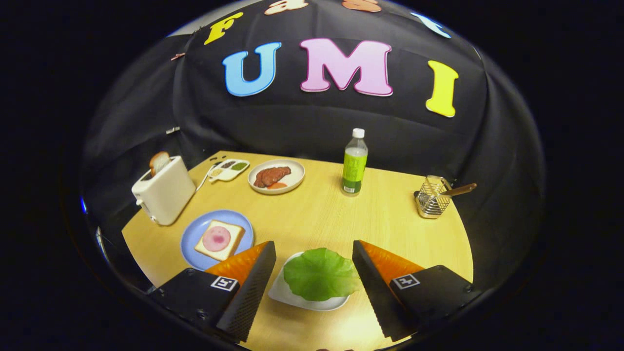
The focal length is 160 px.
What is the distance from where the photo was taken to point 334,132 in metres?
0.606

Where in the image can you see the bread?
(219, 240)

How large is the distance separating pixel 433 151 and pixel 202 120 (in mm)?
1262

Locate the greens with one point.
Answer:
(321,273)

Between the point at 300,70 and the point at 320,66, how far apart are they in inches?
3.27

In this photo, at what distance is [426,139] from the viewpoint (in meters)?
0.523

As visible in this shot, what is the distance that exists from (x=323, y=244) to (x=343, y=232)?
0.056 meters

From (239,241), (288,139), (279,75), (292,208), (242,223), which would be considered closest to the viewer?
(239,241)

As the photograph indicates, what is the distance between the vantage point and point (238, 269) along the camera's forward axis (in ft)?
0.278

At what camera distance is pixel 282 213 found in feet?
1.274

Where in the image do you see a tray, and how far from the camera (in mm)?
(287, 295), 199 mm

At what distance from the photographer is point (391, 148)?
1.933 ft

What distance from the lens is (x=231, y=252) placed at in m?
0.260

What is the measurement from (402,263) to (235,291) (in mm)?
111

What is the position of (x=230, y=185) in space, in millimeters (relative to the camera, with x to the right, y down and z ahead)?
(-301, 12, 502)

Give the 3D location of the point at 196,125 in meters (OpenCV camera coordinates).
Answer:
(-0.786, -0.426, 0.759)

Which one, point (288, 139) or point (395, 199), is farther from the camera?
point (288, 139)

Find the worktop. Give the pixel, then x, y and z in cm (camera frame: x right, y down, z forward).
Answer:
(317, 219), at (0.1, 10.3, 37.1)

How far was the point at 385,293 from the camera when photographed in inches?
2.48

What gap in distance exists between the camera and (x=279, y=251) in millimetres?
290

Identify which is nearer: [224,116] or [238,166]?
[238,166]
